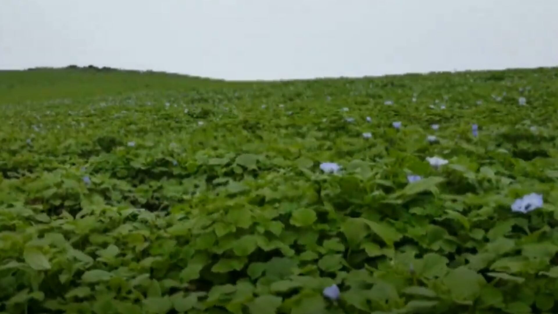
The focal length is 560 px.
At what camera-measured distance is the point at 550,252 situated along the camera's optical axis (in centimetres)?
175

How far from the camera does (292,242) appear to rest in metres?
2.12

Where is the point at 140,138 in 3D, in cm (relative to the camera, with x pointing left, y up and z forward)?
(157, 21, 639)

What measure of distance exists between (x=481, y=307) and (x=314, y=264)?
63cm

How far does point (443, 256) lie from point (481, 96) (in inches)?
298

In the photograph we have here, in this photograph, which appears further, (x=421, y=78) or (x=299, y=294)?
(x=421, y=78)

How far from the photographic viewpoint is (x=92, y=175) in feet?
14.1

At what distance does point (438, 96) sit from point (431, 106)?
2068 millimetres

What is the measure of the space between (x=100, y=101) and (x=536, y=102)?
12.2m

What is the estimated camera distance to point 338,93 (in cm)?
1209

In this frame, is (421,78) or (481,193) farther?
(421,78)

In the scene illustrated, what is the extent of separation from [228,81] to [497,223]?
24599mm

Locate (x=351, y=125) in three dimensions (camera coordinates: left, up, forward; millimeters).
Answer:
(-738, 318, 5727)

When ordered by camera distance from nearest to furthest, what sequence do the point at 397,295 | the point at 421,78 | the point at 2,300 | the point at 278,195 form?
the point at 397,295 → the point at 2,300 → the point at 278,195 → the point at 421,78

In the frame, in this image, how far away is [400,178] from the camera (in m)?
2.57

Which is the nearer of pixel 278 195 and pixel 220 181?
pixel 278 195

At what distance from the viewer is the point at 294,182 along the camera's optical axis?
278 cm

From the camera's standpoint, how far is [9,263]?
2084 mm

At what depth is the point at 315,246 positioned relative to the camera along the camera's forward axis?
2.07m

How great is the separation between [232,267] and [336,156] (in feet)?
7.21

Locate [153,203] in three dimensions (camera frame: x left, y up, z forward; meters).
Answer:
(0.86, -0.32, 3.84)

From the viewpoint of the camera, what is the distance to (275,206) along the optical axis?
2365mm

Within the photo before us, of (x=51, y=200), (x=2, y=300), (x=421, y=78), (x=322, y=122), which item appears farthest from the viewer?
(x=421, y=78)
